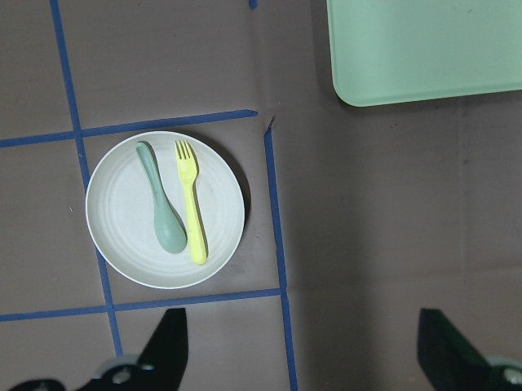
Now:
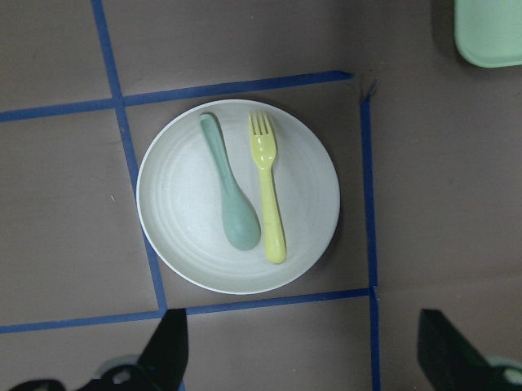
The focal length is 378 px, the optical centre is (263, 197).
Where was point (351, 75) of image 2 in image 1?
[256, 113]
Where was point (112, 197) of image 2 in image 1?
[70, 208]
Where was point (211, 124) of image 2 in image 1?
[145, 150]
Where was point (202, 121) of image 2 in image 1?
[137, 148]
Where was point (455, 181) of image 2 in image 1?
[345, 197]
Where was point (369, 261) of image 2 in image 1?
[279, 264]
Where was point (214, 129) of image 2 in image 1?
[147, 154]
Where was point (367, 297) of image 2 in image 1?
[279, 296]
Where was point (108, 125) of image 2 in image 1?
[69, 151]
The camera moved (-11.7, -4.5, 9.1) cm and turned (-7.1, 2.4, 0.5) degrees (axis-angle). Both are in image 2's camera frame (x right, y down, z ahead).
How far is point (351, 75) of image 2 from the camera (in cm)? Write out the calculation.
Same point in image 1: (256, 113)
Lens distortion: small
Without the rotation = (256, 113) rotated by (7.1, -2.4, -0.5) degrees = (239, 62)
Disparity in x = 239 − 351 = -112 px
Pixels from centre = 239 − 263 = -24 px
Depth = (focal length × move right − pixels from centre × move ahead) ÷ disparity = (378 × (-11.7) − (-24) × 9.1) ÷ (-112) = (-4422.6 − (-218.4)) ÷ (-112) = -4204.2 ÷ (-112) = 37.5 cm
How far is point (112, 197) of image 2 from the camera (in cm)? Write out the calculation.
Same point in image 1: (70, 208)
Lens distortion: small
Without the rotation = (70, 208) rotated by (7.1, -2.4, -0.5) degrees = (49, 163)
Disparity in x = 49 − 112 = -63 px
Pixels from centre = 49 − 263 = -214 px
Depth = (focal length × move right − pixels from centre × move ahead) ÷ disparity = (378 × (-11.7) − (-214) × 9.1) ÷ (-63) = (-4422.6 − (-1947.4)) ÷ (-63) = -2475.2 ÷ (-63) = 39.3 cm
